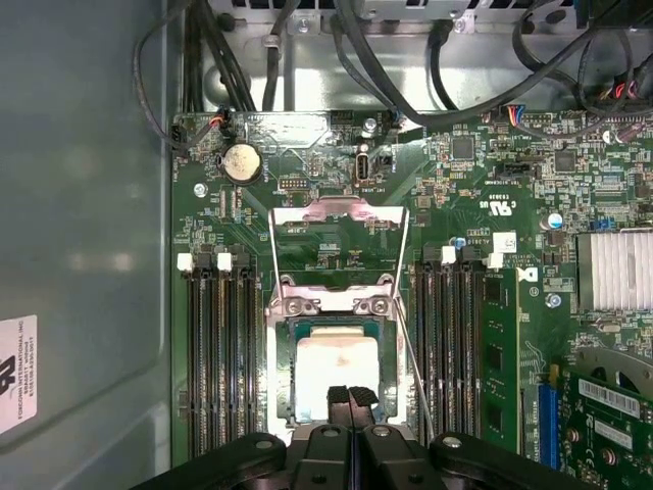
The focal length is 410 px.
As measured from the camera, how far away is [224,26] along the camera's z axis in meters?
0.242

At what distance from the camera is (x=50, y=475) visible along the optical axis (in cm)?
12.7

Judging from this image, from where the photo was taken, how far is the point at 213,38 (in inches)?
9.14

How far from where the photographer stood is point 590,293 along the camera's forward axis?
21.6 centimetres

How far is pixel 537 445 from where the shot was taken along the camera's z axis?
22.1 centimetres

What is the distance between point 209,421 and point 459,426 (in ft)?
0.445

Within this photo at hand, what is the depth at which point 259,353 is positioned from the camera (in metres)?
0.220

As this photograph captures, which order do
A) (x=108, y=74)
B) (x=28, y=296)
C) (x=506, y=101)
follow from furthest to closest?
1. (x=506, y=101)
2. (x=108, y=74)
3. (x=28, y=296)

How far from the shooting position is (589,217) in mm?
226

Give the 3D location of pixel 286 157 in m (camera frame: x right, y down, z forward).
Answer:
(-0.021, -0.051, 0.226)

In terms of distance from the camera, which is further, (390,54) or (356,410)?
(390,54)

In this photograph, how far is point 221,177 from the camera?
0.738 ft

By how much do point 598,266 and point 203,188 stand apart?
0.218 meters

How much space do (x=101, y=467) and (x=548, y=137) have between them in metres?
0.269

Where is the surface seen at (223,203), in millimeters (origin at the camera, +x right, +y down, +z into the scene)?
(-55, -25, 224)

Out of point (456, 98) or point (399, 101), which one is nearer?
point (399, 101)

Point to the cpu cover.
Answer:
(339,209)

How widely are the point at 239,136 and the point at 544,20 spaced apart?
0.199 metres
